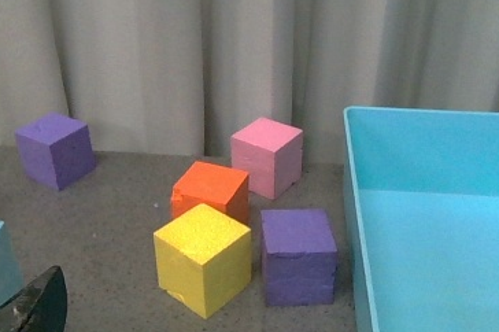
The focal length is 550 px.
Which is further off, the teal bin at (461, 199) or the yellow cube at (202, 249)? The teal bin.
Can the hand, opened 60 millimetres, get around the yellow cube at (202, 249)? No.
